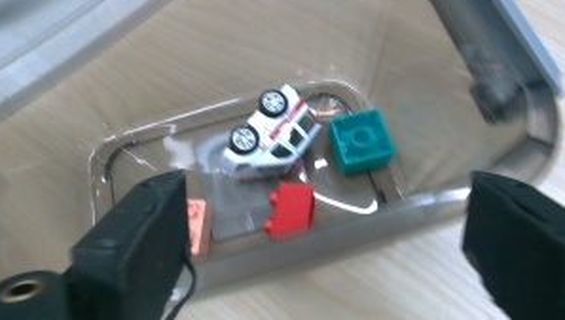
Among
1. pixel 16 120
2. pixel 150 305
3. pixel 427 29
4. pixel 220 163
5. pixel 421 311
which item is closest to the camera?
pixel 150 305

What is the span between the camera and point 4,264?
0.853 feet

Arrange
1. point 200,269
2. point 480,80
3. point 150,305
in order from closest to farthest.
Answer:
point 150,305
point 200,269
point 480,80

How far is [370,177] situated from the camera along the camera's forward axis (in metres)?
0.265

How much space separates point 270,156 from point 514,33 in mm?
134

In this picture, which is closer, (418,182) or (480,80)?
(480,80)

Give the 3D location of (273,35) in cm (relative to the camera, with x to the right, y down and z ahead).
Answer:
(-0.6, -9.7, 32.1)

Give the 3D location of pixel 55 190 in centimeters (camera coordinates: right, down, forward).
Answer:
(-15.2, 2.1, 27.9)

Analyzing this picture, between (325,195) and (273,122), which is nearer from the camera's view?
(273,122)

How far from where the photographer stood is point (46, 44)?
0.322 m

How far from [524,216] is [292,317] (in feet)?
0.599

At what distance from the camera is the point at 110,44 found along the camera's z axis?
0.327m

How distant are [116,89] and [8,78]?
80 mm

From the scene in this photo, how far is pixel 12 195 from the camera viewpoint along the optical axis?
0.280 metres

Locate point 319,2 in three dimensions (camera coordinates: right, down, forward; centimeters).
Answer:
(3.0, -12.6, 33.2)

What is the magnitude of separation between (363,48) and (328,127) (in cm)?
8.9

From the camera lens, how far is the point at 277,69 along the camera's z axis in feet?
1.008

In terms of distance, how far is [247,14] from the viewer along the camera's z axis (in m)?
0.332

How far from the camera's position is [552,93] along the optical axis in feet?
0.447

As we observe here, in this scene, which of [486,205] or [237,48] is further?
[237,48]

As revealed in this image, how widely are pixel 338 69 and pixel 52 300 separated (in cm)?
26.9

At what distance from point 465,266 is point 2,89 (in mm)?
339

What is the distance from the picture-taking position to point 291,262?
0.396ft
